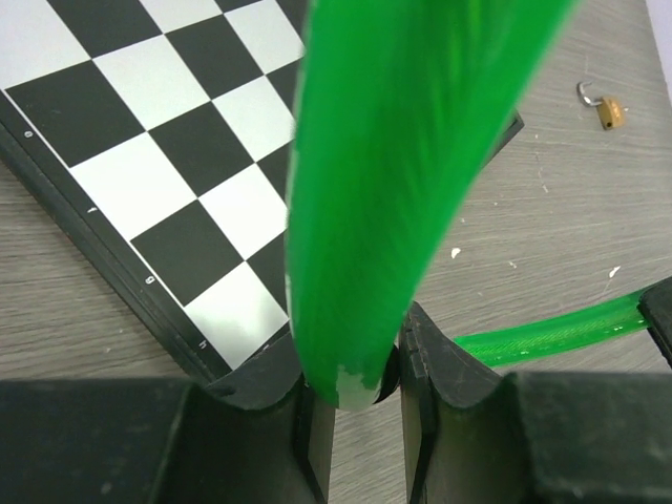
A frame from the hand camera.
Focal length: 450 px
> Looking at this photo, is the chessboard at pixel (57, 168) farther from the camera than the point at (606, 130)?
Nope
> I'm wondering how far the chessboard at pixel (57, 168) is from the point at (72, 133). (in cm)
1.6 cm
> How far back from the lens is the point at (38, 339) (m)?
0.190 m
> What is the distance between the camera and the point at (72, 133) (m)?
0.191 m
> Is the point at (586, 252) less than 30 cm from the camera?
Nope
